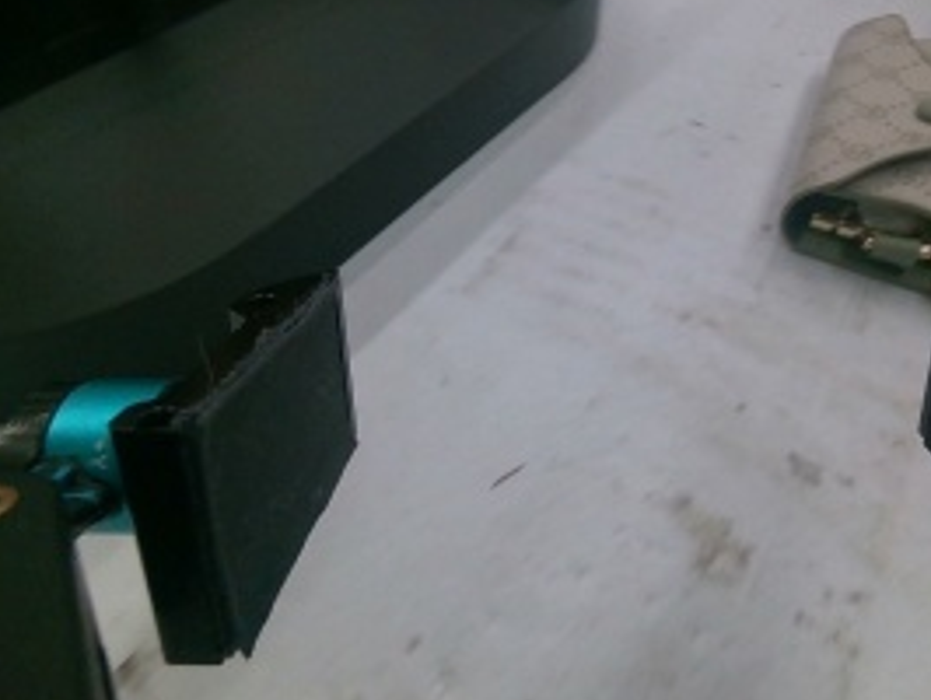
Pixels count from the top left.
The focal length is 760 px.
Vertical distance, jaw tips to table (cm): 6.6
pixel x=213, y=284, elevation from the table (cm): 2.3
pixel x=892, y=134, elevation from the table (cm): 3.0
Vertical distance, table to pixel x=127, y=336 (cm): 2.0
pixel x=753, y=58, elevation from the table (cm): 0.0
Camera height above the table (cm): 15.6
